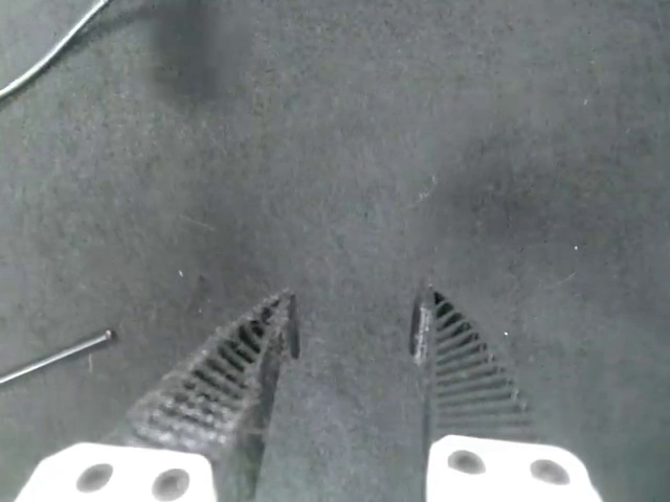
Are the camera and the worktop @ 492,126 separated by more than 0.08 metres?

Yes

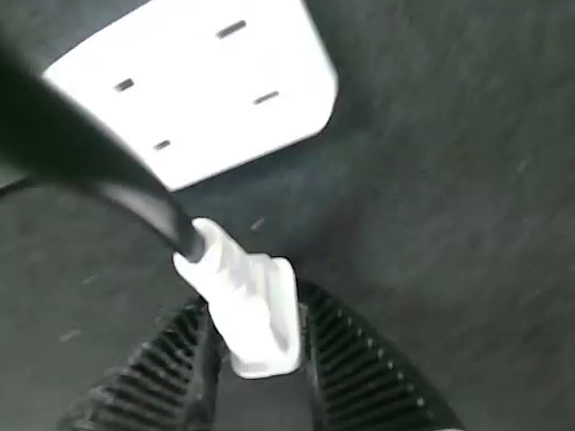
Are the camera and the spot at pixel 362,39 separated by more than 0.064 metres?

Yes

